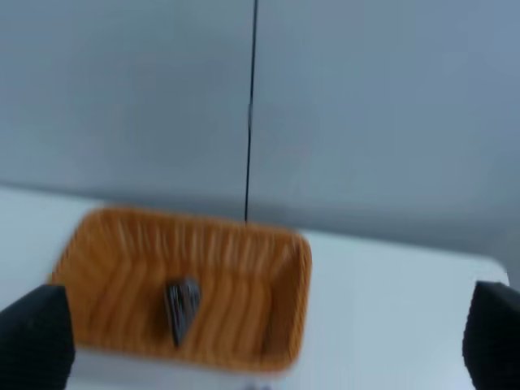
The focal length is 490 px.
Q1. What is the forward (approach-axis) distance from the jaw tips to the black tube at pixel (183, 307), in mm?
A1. 351mm

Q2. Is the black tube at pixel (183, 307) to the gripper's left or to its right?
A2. left

